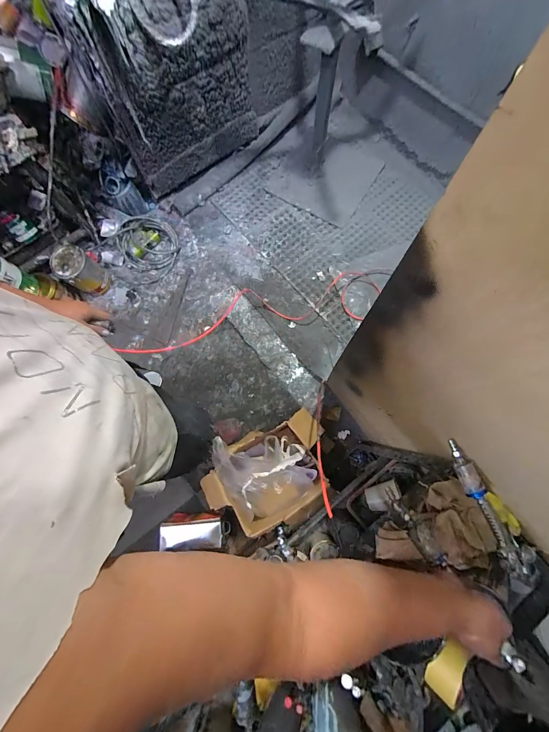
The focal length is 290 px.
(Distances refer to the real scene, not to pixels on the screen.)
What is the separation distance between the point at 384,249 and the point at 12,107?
172.8cm

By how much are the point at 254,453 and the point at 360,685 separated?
0.89 metres

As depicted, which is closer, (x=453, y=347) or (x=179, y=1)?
(x=453, y=347)

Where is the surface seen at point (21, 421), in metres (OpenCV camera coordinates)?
(-0.182, 0.040, 0.211)

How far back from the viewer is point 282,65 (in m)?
1.57

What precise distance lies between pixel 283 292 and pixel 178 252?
63.6 cm

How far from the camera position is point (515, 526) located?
0.58 metres

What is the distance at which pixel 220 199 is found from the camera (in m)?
1.71

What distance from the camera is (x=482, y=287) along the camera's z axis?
318 mm

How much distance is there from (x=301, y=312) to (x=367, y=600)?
1.31m

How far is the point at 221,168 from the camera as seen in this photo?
5.597ft

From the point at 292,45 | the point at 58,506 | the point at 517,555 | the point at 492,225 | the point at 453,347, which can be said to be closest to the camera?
the point at 58,506

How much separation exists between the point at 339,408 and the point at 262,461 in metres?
0.45

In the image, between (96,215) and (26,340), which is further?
(96,215)

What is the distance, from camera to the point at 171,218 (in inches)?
66.68

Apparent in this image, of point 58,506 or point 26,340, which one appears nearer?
point 58,506

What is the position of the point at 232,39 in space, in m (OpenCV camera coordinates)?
(-0.180, -1.392, 1.252)

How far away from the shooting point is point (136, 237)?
160.5 centimetres

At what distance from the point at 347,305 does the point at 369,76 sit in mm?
1263

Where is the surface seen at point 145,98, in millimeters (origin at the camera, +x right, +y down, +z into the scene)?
(-528, -1093, 1198)

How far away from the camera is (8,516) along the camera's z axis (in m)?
0.16

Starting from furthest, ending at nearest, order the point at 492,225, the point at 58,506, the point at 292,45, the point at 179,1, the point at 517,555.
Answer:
the point at 292,45 > the point at 179,1 > the point at 517,555 > the point at 492,225 > the point at 58,506

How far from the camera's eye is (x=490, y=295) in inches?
12.46
